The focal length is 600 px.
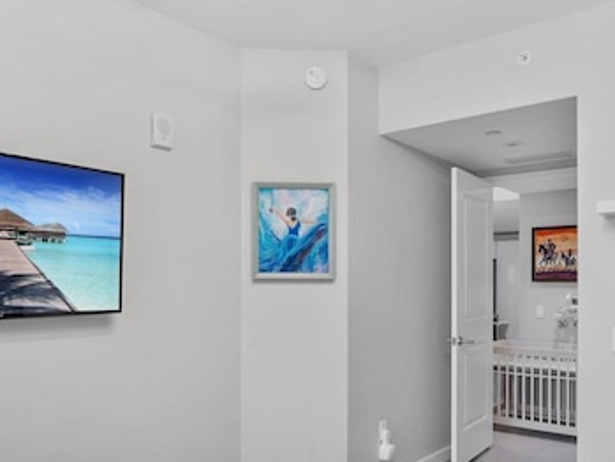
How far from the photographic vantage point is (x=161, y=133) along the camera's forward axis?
3.02 metres

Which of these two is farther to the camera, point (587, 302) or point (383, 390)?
point (383, 390)

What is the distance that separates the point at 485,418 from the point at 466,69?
2.72 meters

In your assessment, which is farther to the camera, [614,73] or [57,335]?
[614,73]

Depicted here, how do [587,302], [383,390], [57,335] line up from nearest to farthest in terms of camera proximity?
[57,335], [587,302], [383,390]

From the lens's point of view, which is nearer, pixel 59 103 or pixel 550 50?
pixel 59 103

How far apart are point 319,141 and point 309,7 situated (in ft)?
2.44

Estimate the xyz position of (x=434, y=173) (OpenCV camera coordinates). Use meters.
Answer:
(0.92, -0.41, 4.51)

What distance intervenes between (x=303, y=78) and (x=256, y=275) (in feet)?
3.85

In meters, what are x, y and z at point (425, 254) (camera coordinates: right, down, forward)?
(0.83, 0.18, 4.30)

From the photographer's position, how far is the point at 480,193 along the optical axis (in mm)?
4610

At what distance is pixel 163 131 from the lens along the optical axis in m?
3.03

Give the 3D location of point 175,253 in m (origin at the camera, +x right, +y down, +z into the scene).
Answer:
(-0.69, 0.12, 3.07)

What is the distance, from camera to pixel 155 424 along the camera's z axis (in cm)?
290

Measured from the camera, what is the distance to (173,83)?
123 inches

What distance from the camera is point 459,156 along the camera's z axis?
455 cm

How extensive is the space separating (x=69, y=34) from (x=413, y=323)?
8.93 ft

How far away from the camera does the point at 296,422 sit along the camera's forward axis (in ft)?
11.1

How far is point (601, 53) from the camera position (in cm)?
309

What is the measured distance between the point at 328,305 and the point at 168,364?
3.19ft

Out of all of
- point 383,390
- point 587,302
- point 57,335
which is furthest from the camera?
point 383,390

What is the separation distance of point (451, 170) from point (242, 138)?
1.68 metres

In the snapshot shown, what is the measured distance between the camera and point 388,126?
3.83m
